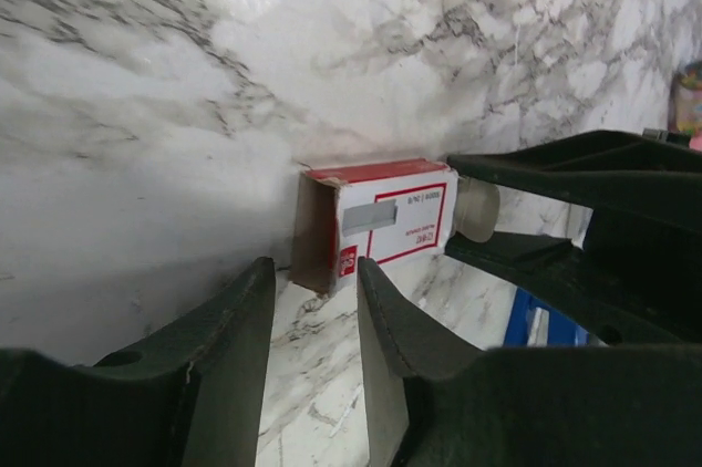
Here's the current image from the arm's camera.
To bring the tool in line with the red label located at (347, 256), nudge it right.
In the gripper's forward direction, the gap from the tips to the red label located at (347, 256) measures 6mm.
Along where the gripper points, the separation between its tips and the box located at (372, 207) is 21mm.
